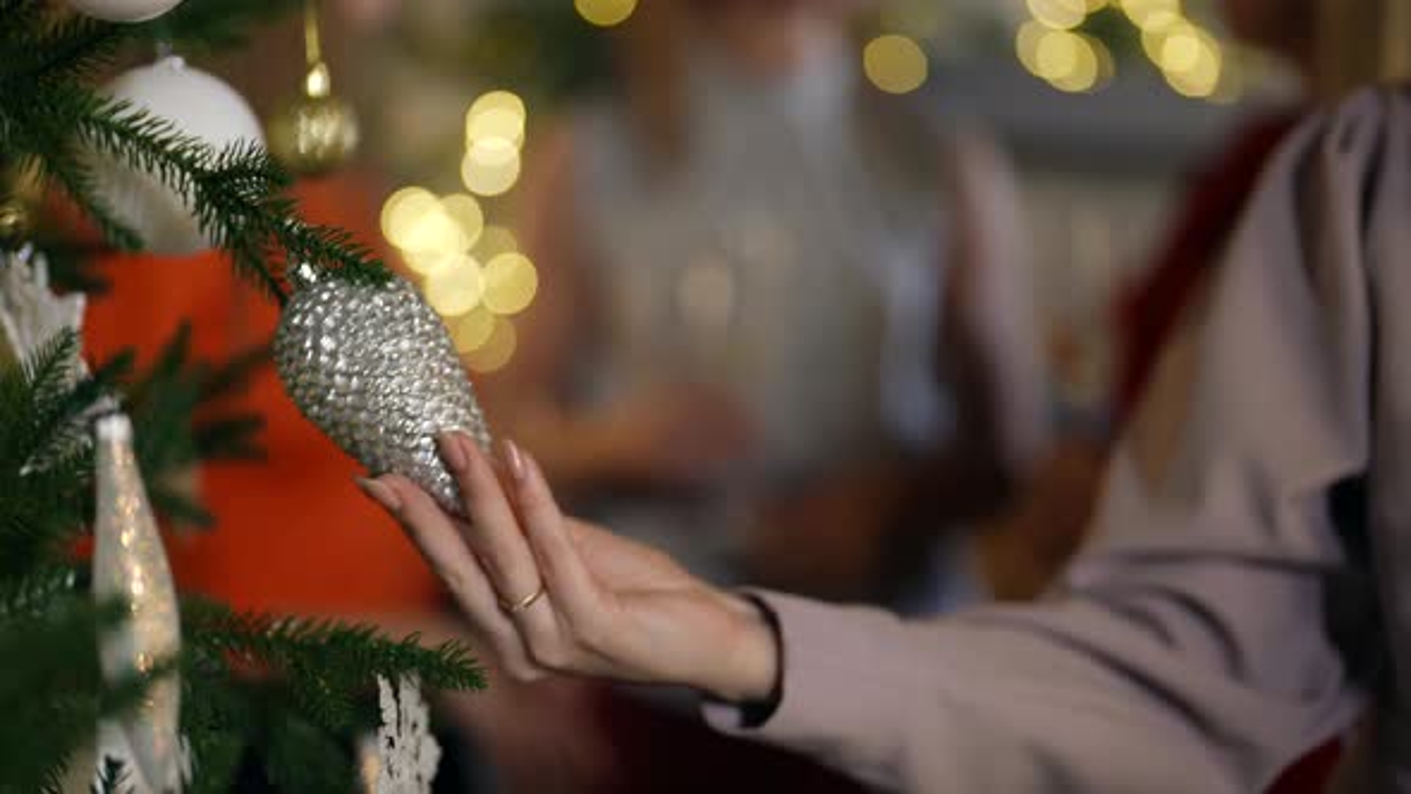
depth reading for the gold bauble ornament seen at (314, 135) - 1.21 m
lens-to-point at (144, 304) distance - 1.48 m
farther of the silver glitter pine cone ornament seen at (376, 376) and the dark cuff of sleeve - the dark cuff of sleeve
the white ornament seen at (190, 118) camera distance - 1.07 m
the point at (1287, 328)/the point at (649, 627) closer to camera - the point at (649, 627)
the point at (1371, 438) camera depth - 1.36 m
